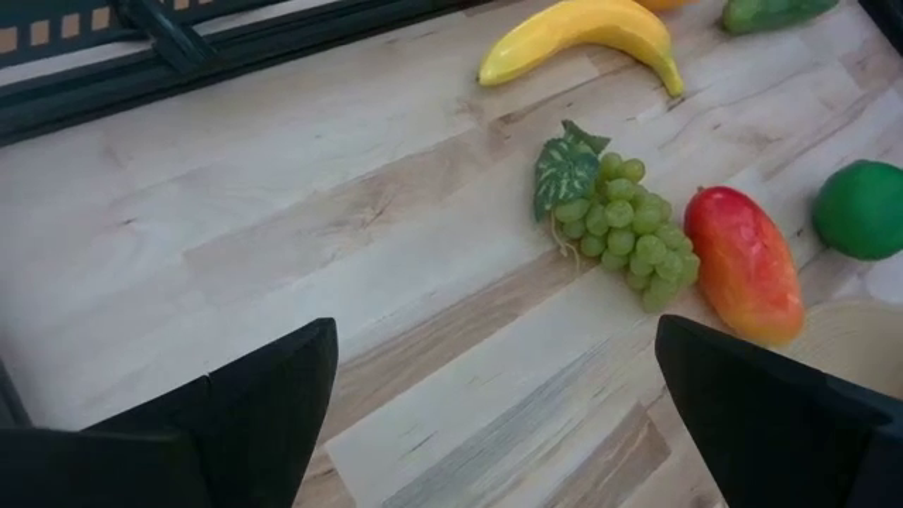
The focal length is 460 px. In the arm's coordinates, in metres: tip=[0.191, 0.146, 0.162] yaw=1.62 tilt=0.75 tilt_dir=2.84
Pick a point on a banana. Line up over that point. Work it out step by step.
Banana: pixel (615, 23)
Going straight down, the gripper lands at: (384, 388)
Gap right in the image ~ 0.167 m
Gap up in the image ~ 0.286 m
Image right, in the arm's axes = (cos(yaw), sin(yaw)) = (cos(1.62), sin(1.62)) = (-0.049, 0.999)
Image up, in the arm's axes = (-sin(yaw), cos(yaw)) = (-0.999, -0.049)
Move = gap right * image right + gap up * image up = 0.167 * (-0.049, 0.999) + 0.286 * (-0.999, -0.049) = (-0.294, 0.153) m
New position = tip + move = (0.191, 0.146) + (-0.294, 0.153) = (-0.103, 0.299) m
Length of the move = sqrt((-0.294)**2 + 0.153**2) = 0.331 m
Lined up to begin with (within 0.02 m)? 0.331 >= 0.02, so no
